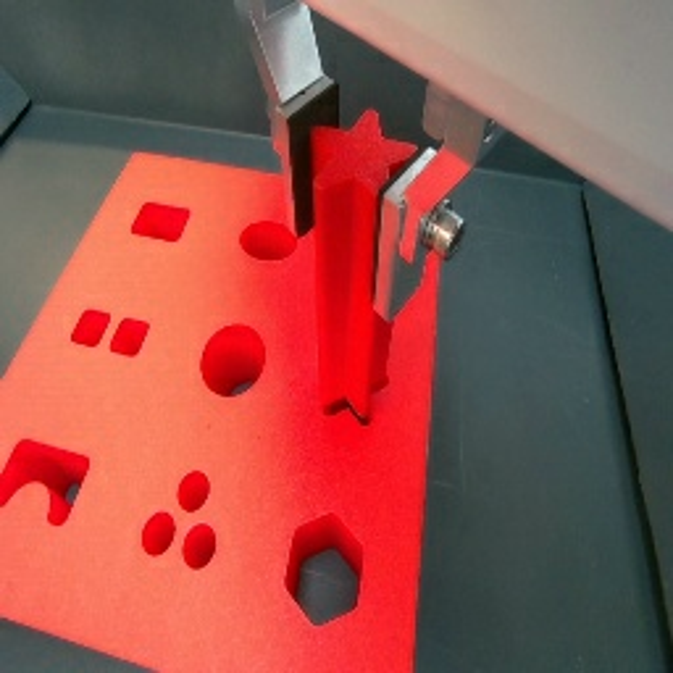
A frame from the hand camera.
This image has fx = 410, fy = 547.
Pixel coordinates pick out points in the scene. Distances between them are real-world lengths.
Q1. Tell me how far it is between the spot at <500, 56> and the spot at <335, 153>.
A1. Around 6.4 cm.

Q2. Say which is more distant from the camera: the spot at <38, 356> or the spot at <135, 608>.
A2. The spot at <38, 356>.

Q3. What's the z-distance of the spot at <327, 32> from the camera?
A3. Around 32.3 cm.

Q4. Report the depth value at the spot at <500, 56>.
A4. Around 6.8 cm.

